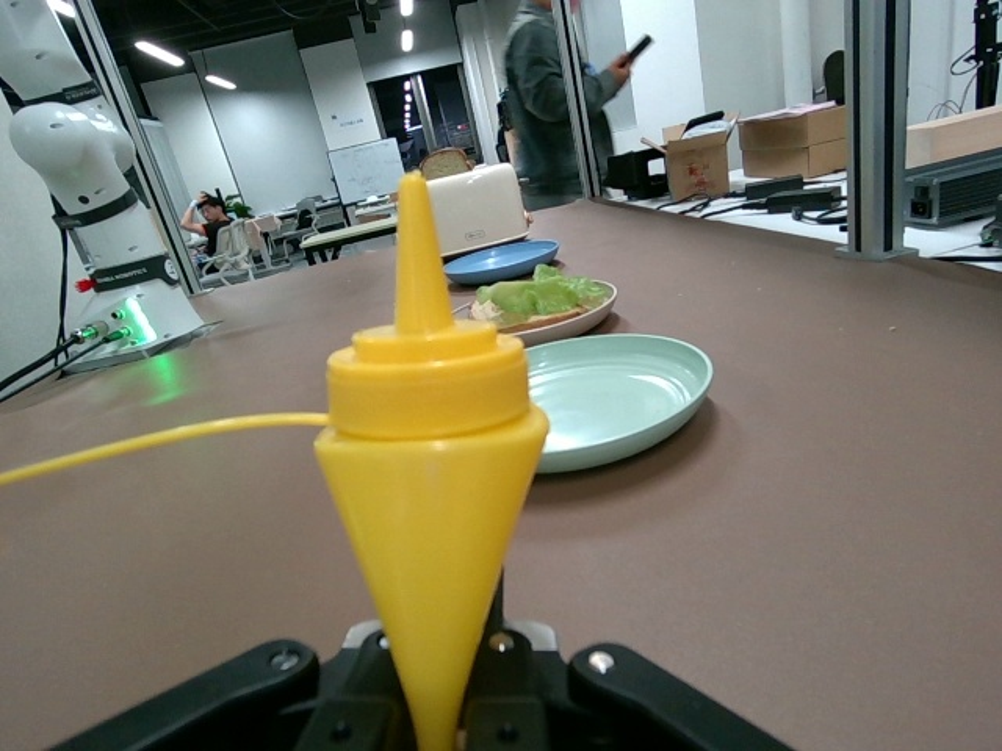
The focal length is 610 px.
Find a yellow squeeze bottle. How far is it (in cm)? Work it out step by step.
Location: (429, 446)
Edge pixels: (321, 433), (524, 492)
Size in pixels = √((524 - 321)² + (492 - 433)²) = 211 px
Real size ≈ 3.8 cm
Distance from the camera = focal length · real size / size in pixels = 610 · 3.8 / 211 = 11.0 cm
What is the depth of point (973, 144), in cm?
93.1
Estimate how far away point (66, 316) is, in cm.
104.9
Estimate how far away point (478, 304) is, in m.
0.64
